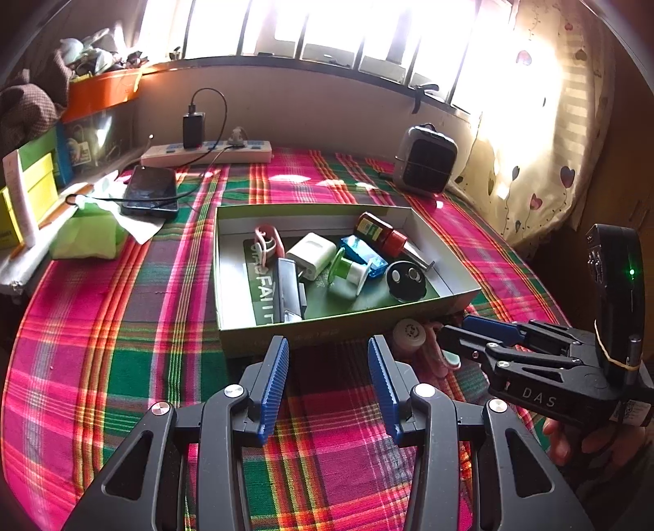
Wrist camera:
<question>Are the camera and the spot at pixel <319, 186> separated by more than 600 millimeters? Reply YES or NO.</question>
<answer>NO</answer>
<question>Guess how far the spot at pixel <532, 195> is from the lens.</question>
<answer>From where the picture was taken, the spot at pixel <532, 195> is about 509 millimeters away.</answer>
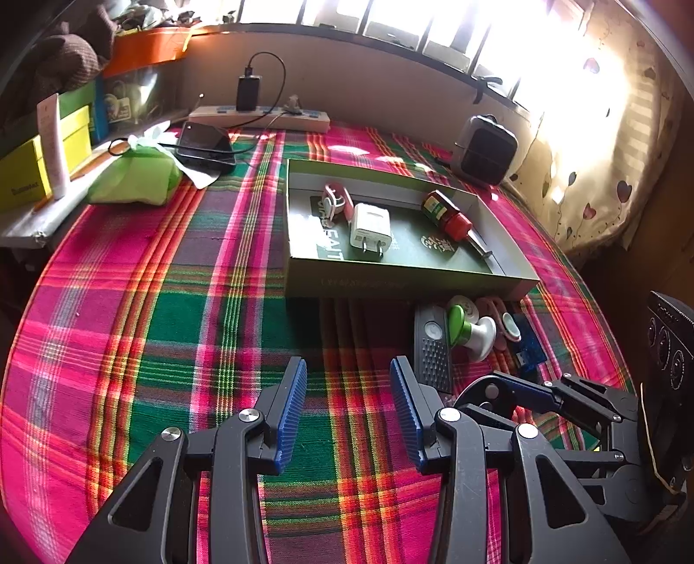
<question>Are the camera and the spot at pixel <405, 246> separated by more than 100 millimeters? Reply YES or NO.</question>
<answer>YES</answer>
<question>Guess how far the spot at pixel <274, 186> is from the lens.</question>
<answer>From where the picture was taken, the spot at pixel <274, 186> is about 256 millimeters away.</answer>
